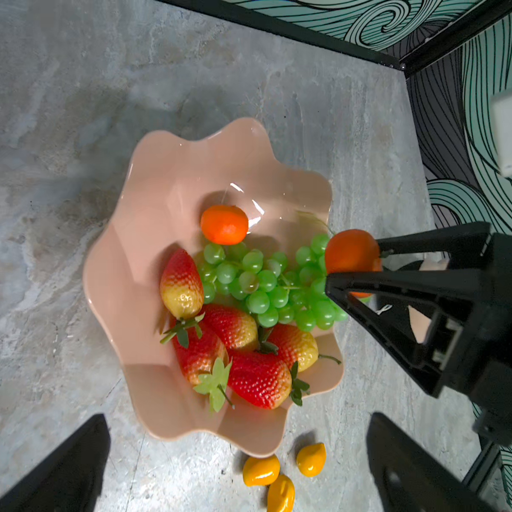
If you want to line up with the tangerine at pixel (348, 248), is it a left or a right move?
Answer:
right
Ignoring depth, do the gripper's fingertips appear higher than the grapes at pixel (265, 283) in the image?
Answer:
no
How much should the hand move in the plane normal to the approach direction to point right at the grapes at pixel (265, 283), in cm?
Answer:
2.3 cm right; 4.2 cm down
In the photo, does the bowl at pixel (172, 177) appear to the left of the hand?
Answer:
yes
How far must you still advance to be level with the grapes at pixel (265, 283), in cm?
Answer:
15.4 cm
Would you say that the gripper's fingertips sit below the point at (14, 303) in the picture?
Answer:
yes
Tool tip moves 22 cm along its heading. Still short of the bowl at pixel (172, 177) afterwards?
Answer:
no
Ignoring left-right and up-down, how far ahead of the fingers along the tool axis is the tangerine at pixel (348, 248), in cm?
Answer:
10.6 cm
